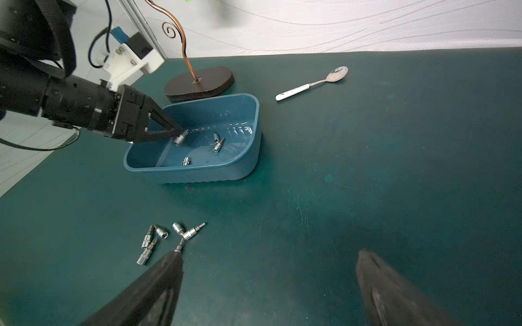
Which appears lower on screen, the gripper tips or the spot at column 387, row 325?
the spot at column 387, row 325
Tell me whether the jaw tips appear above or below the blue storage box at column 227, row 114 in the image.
below
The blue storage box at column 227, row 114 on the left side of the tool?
yes
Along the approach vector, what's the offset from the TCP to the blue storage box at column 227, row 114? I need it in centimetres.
approx. 35.5 cm
